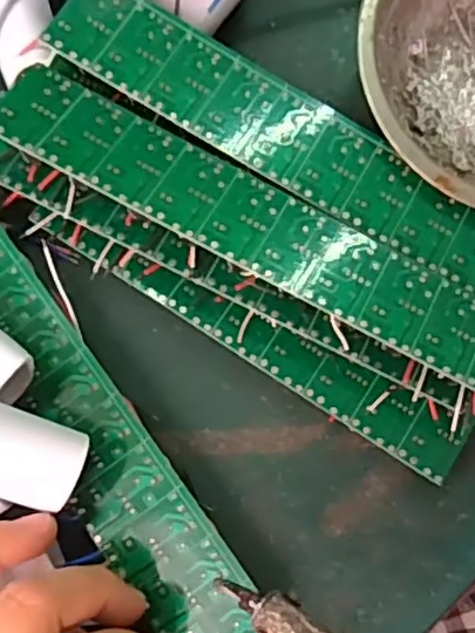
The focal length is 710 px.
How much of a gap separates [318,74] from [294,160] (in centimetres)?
6.8

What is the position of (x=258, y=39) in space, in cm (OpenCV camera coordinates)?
(1.0, -11.8, 32.2)

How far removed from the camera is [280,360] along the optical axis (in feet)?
0.876

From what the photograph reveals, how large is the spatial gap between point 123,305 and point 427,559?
155 mm

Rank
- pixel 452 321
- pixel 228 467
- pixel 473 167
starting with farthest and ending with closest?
1. pixel 473 167
2. pixel 228 467
3. pixel 452 321

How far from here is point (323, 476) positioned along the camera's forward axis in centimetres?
27.1

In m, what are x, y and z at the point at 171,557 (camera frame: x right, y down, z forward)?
(-0.023, 0.086, 0.247)

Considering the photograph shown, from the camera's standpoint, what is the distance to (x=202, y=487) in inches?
10.57

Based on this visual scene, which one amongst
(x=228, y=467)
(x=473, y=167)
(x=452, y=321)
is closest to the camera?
(x=452, y=321)

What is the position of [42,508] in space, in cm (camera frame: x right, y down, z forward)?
(-6.5, 6.4, 23.5)

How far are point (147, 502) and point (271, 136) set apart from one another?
14.1cm

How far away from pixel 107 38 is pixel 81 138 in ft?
0.139

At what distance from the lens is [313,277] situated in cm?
24.4

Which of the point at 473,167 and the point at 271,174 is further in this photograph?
the point at 473,167

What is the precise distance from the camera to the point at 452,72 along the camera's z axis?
31.4 cm

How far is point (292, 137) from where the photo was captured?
271 millimetres

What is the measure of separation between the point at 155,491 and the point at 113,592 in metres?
0.039

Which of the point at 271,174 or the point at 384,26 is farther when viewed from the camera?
the point at 384,26

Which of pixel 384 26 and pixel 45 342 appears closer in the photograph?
pixel 45 342

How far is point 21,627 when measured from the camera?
7.70 inches

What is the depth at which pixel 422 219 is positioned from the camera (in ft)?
0.869

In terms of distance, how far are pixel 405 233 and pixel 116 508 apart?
0.145 m

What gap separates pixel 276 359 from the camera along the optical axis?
0.876ft
